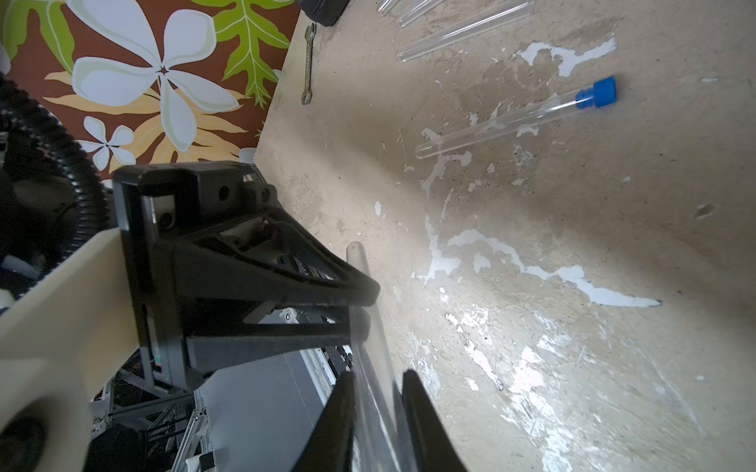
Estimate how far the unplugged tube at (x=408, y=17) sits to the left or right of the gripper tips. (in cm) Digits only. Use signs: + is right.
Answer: +3.6
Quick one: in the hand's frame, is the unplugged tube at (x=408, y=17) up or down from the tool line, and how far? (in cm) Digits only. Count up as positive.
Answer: +16.7
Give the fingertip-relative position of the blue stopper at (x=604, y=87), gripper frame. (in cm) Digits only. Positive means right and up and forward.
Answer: +14.7, +9.1, +13.3
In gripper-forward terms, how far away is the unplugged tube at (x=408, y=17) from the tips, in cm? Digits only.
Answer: 34.1
